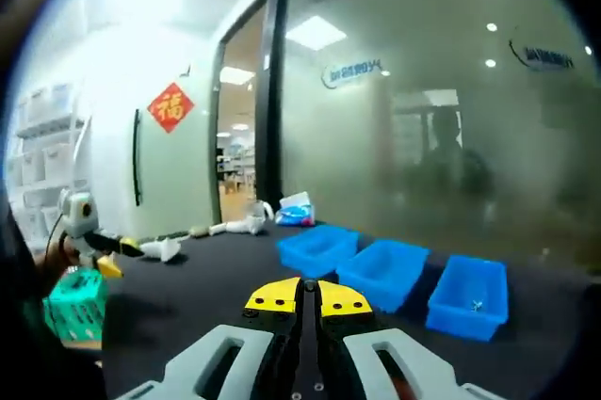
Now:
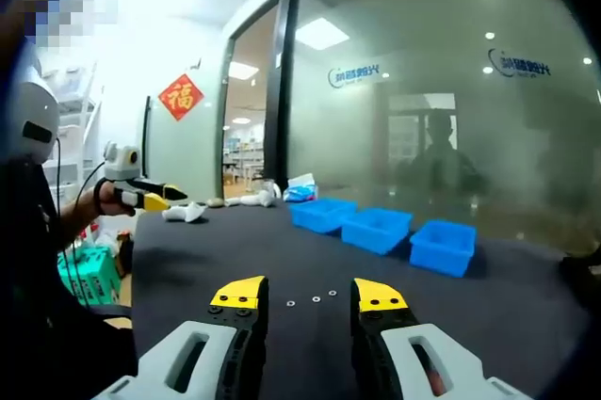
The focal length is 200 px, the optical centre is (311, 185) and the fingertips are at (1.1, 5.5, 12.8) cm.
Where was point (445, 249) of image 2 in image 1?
[471, 315]
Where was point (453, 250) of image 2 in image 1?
[482, 316]
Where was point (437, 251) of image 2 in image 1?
[461, 317]
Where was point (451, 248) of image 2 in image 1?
[479, 313]
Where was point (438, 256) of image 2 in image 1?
[462, 322]
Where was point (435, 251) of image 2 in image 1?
[459, 317]
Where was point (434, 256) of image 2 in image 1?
[457, 322]
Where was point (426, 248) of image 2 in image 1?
[447, 313]
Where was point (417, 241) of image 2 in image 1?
[437, 305]
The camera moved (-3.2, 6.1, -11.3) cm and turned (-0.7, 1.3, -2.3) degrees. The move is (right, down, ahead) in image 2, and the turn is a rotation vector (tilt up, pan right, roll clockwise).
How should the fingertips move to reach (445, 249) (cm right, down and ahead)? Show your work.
Match in image 1: (471, 315)
Lens distortion: too large to triangulate
Depth by eye ≈ 26.3 cm
Right of the camera ≈ 22.0 cm
Down from the camera ≈ 10.6 cm
Offset = (right, down, depth) − fingertips = (22.0, 10.6, 26.3) − (1.1, 5.5, 12.8) = (20.9, 5.1, 13.5) cm
Between the fingers? no
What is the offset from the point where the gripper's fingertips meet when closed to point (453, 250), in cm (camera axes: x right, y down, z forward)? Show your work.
Match in image 1: (482, 316)
Lens distortion: too large to triangulate
Depth by eye ≈ 25.2 cm
Right of the camera ≈ 23.2 cm
Down from the camera ≈ 10.6 cm
Offset = (right, down, depth) − fingertips = (23.2, 10.6, 25.2) − (1.1, 5.5, 12.8) = (22.1, 5.1, 12.4) cm
Between the fingers? no
